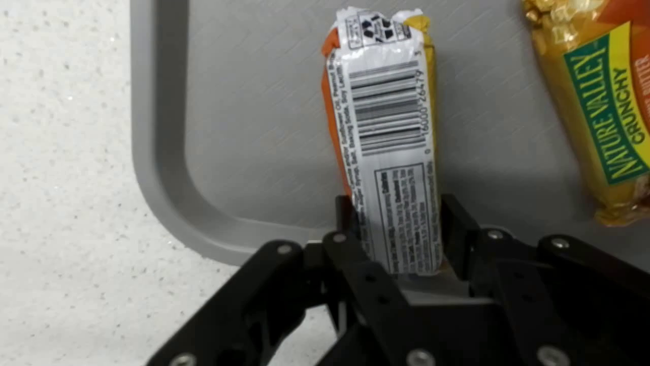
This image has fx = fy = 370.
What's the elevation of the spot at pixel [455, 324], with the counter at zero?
About 11.7 cm.
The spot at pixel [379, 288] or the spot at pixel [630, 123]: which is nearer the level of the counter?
The spot at pixel [630, 123].
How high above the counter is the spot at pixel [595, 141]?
About 2.5 cm.
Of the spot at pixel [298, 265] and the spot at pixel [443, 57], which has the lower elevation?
The spot at pixel [443, 57].
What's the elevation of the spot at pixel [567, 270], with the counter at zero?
About 9.0 cm.
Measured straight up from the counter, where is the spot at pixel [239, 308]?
About 11.3 cm.
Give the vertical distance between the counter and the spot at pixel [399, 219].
About 4.5 cm.
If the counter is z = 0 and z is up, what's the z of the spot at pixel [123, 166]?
About 0.0 cm.
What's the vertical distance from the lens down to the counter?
About 19.1 cm.
